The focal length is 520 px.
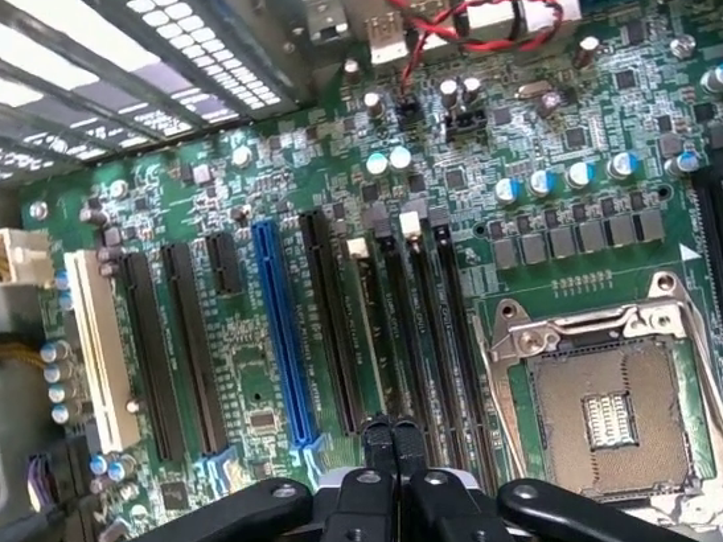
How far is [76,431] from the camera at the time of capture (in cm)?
22.9

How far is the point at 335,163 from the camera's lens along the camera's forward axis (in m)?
0.211

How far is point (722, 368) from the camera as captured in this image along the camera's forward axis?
0.613ft

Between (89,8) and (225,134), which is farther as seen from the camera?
(225,134)

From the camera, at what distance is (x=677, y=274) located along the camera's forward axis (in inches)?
7.47

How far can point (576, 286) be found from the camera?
0.195 m

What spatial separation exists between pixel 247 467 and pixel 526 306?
0.435 ft

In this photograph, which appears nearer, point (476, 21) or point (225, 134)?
point (476, 21)

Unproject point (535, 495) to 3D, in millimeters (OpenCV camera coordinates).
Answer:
(35, 44, 102)

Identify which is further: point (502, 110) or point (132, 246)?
point (132, 246)

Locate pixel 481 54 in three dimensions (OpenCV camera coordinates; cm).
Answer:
(4.5, -8.2, 20.0)

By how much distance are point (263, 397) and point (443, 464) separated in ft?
0.255

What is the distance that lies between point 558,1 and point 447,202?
75mm

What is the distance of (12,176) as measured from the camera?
21.9 centimetres

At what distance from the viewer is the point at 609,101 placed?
0.637ft

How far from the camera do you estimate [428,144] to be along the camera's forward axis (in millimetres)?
205

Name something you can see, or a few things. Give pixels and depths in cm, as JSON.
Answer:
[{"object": "motherboard", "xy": [549, 165], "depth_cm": 19.7}, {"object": "empty processor socket", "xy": [608, 423], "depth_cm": 19.3}]

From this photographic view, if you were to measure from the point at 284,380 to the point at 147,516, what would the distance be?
0.095 metres
